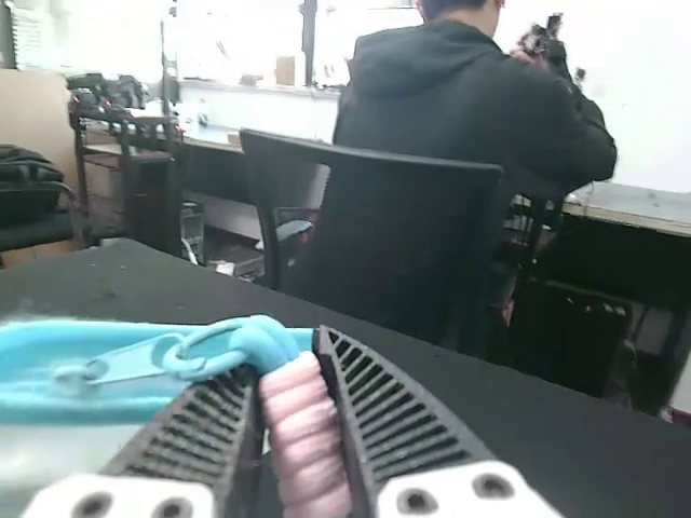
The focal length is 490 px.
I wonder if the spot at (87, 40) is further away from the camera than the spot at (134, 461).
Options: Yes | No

Yes

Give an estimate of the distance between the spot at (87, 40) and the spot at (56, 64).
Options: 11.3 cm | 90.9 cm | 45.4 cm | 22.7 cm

22.7 cm

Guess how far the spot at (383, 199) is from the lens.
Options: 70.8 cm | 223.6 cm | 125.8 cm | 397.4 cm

70.8 cm

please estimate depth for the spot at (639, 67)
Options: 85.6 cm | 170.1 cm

170.1 cm

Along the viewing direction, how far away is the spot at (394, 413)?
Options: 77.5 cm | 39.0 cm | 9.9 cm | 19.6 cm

9.9 cm

